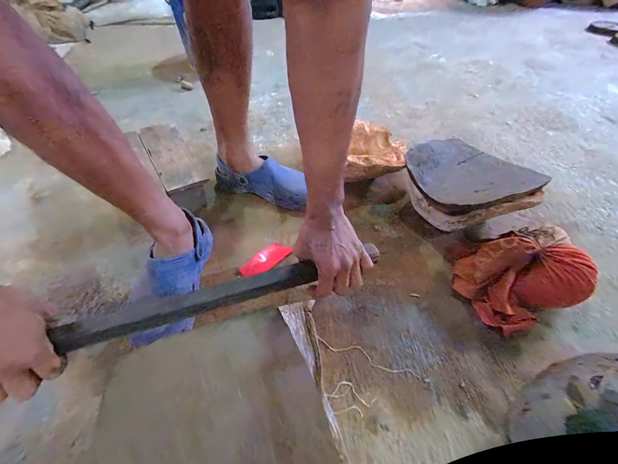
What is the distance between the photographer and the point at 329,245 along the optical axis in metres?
0.399

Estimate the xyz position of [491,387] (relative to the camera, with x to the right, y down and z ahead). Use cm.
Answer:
(28.2, 24.1, 43.8)

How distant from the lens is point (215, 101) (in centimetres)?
53.0

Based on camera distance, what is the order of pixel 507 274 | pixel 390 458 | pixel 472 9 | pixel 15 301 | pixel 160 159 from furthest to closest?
pixel 472 9 > pixel 160 159 > pixel 507 274 > pixel 390 458 > pixel 15 301

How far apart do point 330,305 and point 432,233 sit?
289mm

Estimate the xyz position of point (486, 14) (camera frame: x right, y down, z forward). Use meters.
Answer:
(1.092, -1.338, 1.750)

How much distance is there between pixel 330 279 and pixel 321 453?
0.670 ft

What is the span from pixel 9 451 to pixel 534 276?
0.827 meters

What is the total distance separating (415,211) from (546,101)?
846 mm

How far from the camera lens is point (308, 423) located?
0.330 metres

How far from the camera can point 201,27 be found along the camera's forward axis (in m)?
0.448

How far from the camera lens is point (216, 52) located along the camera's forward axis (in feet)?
1.548

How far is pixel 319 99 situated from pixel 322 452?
0.389 m

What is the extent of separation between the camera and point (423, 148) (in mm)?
636

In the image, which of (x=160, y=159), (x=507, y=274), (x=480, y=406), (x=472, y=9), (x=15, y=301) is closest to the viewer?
(x=15, y=301)

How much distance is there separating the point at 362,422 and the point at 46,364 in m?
0.418

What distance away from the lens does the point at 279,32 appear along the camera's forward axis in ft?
3.526

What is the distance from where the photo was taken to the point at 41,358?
0.342 metres

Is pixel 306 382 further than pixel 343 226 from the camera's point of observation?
No

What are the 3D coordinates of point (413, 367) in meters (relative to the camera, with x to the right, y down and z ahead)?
(0.169, 0.218, 0.458)

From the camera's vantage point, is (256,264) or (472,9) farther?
(472,9)

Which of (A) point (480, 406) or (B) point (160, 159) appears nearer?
(A) point (480, 406)

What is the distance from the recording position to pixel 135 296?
47.9cm
